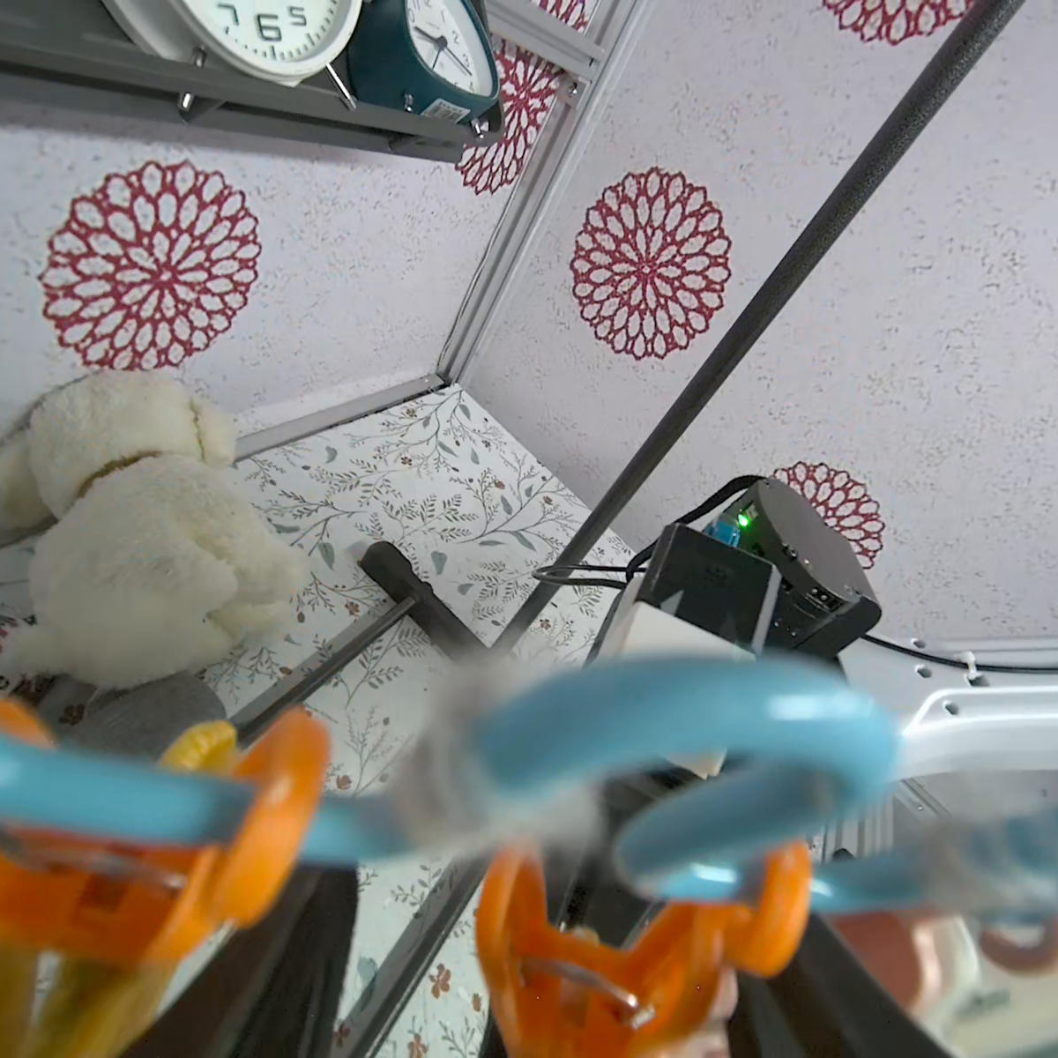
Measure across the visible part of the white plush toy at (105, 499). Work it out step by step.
Actual size ≈ 22.5 cm
Edge pixels: (53, 392), (189, 669)
Size in pixels = √((189 − 53)² + (669 − 392)²) = 309 px
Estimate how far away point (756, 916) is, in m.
0.073
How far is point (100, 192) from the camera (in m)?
0.391
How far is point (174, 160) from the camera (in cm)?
41.7
